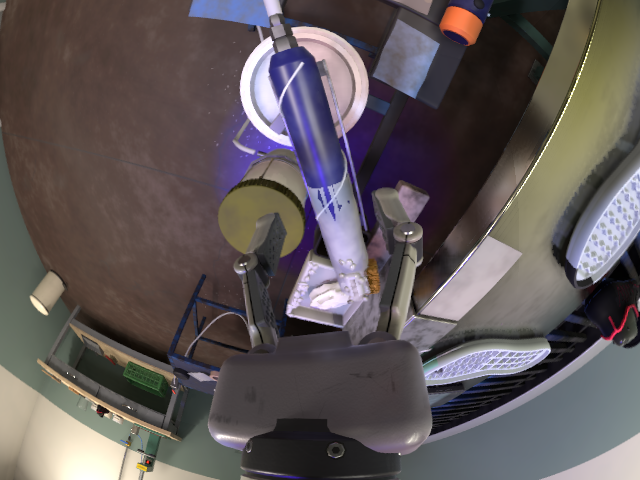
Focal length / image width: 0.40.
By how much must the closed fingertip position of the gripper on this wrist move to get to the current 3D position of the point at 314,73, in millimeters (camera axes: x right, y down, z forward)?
(-6, -81, -15)

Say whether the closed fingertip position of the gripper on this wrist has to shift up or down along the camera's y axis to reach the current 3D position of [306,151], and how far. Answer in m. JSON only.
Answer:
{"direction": "up", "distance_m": 0.043}

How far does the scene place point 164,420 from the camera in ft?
4.808

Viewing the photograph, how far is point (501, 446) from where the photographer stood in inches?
25.05

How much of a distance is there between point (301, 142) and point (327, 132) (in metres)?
0.016

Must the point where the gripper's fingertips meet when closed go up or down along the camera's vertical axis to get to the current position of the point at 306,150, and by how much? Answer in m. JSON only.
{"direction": "up", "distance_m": 0.043}

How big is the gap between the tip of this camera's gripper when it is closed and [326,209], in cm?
3.2

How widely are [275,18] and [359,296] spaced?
207mm

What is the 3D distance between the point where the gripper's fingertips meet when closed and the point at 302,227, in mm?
125

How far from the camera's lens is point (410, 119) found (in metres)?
0.762

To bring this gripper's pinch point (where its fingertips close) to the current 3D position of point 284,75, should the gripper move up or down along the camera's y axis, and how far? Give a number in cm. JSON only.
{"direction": "up", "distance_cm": 7.7}

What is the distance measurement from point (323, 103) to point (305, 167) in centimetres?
3.9

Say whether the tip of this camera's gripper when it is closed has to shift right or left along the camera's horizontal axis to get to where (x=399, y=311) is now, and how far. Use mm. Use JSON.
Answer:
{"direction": "right", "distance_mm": 21}

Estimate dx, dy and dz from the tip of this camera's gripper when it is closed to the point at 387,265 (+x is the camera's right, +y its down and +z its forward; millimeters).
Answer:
(60, 31, 105)

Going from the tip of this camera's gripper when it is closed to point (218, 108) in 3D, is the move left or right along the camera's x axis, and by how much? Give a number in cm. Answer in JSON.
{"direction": "left", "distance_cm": 35.7}

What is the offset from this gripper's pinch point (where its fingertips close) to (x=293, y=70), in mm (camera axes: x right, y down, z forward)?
(-17, -79, -21)

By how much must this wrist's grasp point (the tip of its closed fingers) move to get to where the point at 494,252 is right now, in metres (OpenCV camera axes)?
(0.105, 0.015, 0.003)

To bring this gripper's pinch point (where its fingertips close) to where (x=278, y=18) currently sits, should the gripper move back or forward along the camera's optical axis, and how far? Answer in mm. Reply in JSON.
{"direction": "back", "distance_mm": 32}

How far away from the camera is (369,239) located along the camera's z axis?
0.221 m

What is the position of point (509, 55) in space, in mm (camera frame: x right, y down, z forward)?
(679, -661, 554)
